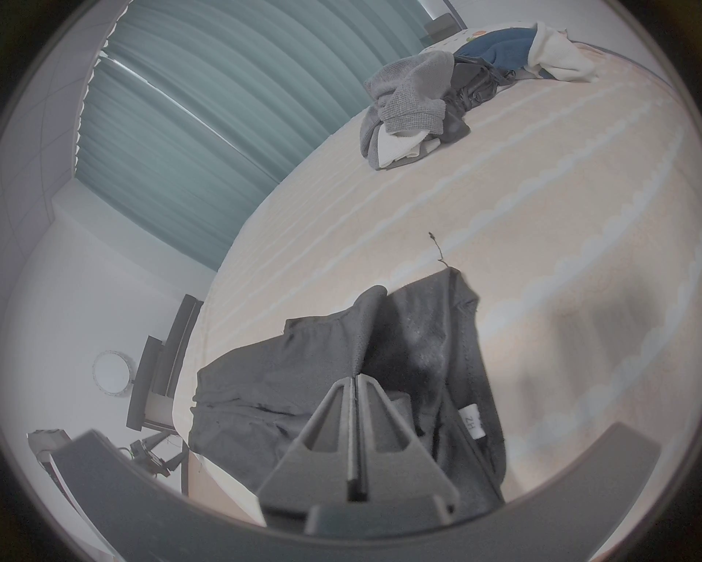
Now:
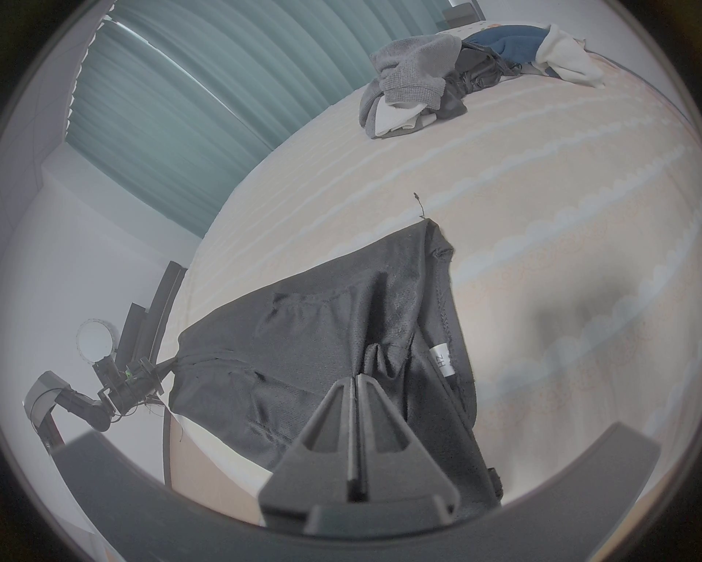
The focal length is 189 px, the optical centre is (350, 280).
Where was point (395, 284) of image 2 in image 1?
[419, 342]
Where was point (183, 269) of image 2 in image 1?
[199, 302]
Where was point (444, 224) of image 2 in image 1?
[466, 268]
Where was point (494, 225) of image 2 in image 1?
[519, 267]
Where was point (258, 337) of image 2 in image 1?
[278, 391]
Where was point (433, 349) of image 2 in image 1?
[462, 410]
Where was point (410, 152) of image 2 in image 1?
[418, 183]
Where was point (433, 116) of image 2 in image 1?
[437, 141]
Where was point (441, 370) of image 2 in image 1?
[470, 433]
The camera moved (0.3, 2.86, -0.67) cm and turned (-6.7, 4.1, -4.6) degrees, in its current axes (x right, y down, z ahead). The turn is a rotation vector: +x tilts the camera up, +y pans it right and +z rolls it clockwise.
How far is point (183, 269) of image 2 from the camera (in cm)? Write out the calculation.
In image 1: (199, 302)
Lens distortion: too large to triangulate
Estimated depth ≈ 183.1 cm
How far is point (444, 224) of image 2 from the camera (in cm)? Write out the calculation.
In image 1: (466, 268)
Lens distortion: too large to triangulate
Estimated depth ≈ 14.7 cm
